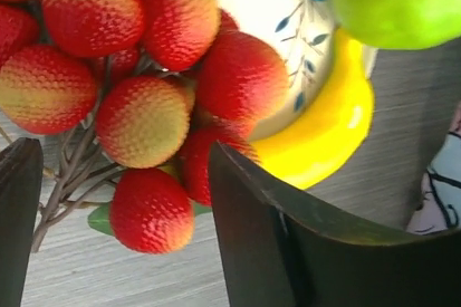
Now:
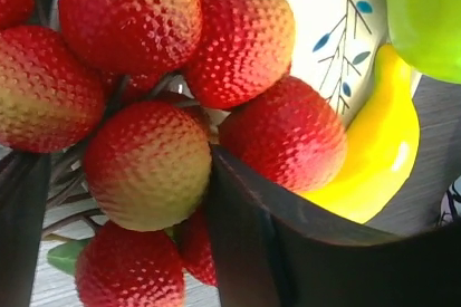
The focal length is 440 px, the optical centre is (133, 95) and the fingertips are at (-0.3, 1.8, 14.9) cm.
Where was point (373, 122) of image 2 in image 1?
[332, 91]
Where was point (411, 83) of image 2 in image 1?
[365, 60]
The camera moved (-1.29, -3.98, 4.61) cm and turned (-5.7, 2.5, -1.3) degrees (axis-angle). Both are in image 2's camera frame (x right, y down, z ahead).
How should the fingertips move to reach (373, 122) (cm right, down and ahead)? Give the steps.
Match in image 1: (332, 91)
Lens distortion: small
Without the rotation = (332, 91) rotated by (5.7, -2.5, 1.3) degrees = (311, 52)
Disparity in y = 52 − 122 = -70 px
Pixels from centre = 52 − 95 = -43 px
Depth = (focal length × move down − pixels from centre × move ahead) / disparity = (440 × (-3.98) − (-43) × 4.61) / (-70) = (-1751.2 − (-198.23)) / (-70) = -1552.97 / (-70) = 22.2 cm
Right of the camera ≈ 12.3 cm
Down from the camera ≈ 1.4 cm
From the fingertips = (right, down, depth) − fingertips = (12.3, 1.4, 22.2) − (-0.3, 1.8, 14.9) = (12.6, -0.4, 7.3) cm
Between the fingers? no
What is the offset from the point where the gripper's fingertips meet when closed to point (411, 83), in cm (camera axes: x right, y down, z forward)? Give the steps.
Match in image 1: (365, 60)
Lens distortion: small
Without the rotation = (365, 60) rotated by (5.7, -2.5, 1.3) degrees = (345, 22)
Disparity in x = 345 − 411 = -66 px
Pixels from centre = 345 − 133 = 212 px
Depth = (focal length × move right − pixels from centre × move ahead) / disparity = (440 × (-1.29) − 212 × 4.61) / (-66) = (-567.6 − 977.32) / (-66) = -1544.92 / (-66) = 23.4 cm
Right of the camera ≈ 15.0 cm
Down from the camera ≈ -0.6 cm
From the fingertips = (right, down, depth) − fingertips = (15.0, -0.6, 23.4) − (-0.3, 1.8, 14.9) = (15.3, -2.4, 8.5) cm
Between the fingers? no
